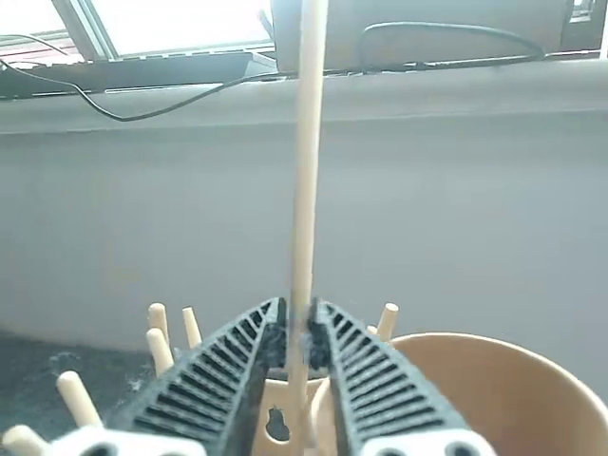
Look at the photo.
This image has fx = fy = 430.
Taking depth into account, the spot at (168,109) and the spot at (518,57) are 258 mm apart.
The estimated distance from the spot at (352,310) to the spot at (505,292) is 129 mm.
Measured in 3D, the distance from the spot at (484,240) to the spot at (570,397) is 230 mm.
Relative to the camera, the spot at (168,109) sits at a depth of 348 mm.
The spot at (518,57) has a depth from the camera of 268 mm.
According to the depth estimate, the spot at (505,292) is 341 mm from the camera.
